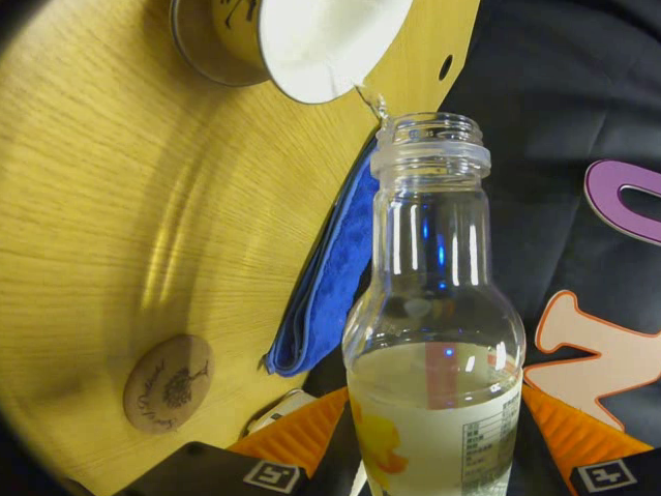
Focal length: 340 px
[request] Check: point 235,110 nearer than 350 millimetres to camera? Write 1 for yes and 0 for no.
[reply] 1
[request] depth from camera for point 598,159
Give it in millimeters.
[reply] 467 millimetres
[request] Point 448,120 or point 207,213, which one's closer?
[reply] point 448,120
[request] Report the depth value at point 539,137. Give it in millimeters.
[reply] 514 millimetres
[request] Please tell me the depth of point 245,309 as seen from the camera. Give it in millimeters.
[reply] 320 millimetres
